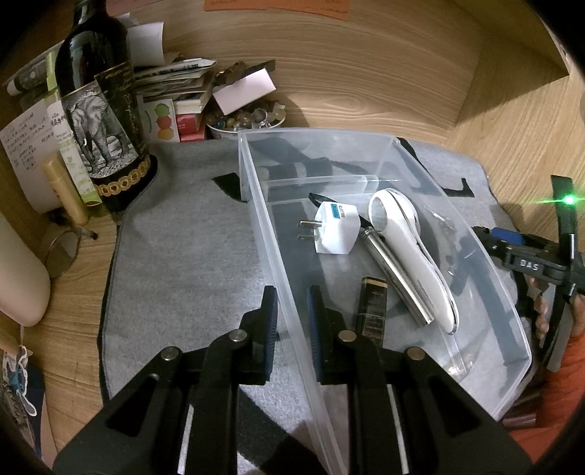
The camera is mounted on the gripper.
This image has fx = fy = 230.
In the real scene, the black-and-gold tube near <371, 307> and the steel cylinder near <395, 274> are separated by 41 mm, point to point.
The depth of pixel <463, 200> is 285 mm.
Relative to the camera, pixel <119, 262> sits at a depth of 157 mm.
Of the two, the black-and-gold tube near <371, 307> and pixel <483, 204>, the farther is pixel <483, 204>.
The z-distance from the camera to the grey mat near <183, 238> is 184 mm.
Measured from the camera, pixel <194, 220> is 196 mm away.
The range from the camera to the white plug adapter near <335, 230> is 166 mm.
